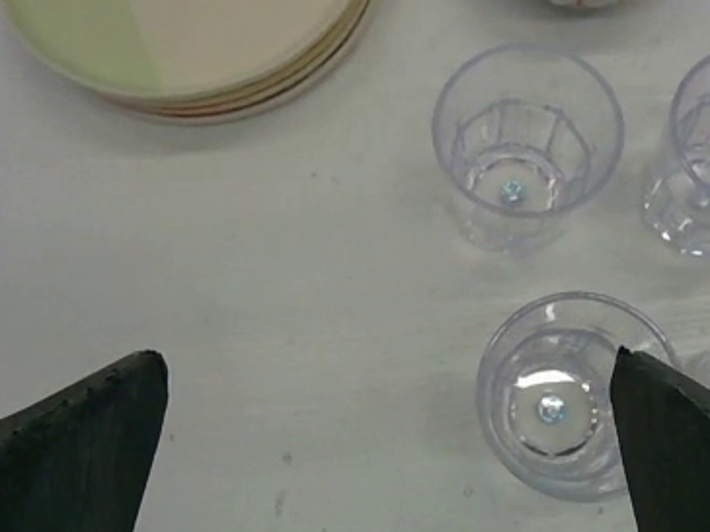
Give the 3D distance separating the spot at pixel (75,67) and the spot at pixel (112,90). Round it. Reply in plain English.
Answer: Somewhere around 1in.
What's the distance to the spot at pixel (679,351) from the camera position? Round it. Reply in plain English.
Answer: Maybe 15in.
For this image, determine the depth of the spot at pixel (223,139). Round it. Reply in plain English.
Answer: Looks like 18in.
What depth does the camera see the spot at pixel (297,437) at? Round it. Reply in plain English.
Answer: Approximately 15in.
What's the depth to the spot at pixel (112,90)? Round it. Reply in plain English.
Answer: Around 16in.
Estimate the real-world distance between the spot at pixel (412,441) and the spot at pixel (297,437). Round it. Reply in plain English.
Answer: Roughly 2in in a straight line.
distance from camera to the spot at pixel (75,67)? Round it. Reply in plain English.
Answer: That's 17in.
